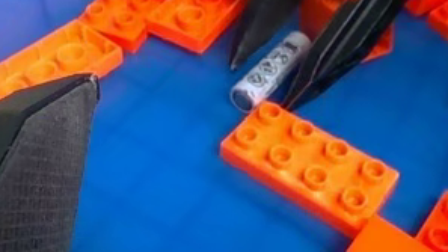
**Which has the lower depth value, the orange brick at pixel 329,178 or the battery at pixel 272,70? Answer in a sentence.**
Between the orange brick at pixel 329,178 and the battery at pixel 272,70, the one more in the foreground is the orange brick.

